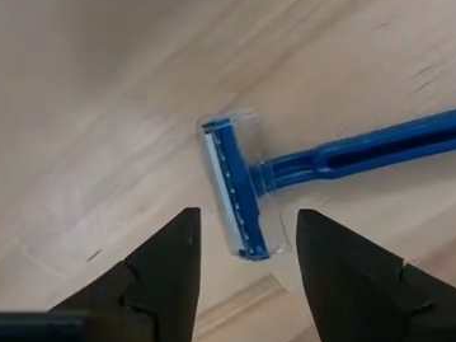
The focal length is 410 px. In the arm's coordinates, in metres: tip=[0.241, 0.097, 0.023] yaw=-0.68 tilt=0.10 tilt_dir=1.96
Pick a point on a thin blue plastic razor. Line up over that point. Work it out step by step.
Thin blue plastic razor: at (399, 146)
Spot straight below the gripper: (249, 221)
Error right in the image ≈ 0.041 m
Error up in the image ≈ 0.021 m
Image right, in the arm's axes = (cos(yaw), sin(yaw)) = (cos(-0.68), sin(-0.68)) = (0.778, -0.629)
Image up, in the arm's axes = (-sin(yaw), cos(yaw)) = (0.629, 0.778)
Move = error right × image right + error up × image up = 0.041 × (0.778, -0.629) + 0.021 × (0.629, 0.778) = (0.045, -0.009) m
Goal = tip + move = (0.241, 0.097) + (0.045, -0.009) = (0.286, 0.088) m
Length of the move = √(0.045² + (-0.009)²) = 0.046 m
Lined up before moving (within 0.02 m)? 0.046 ≥ 0.02, so no
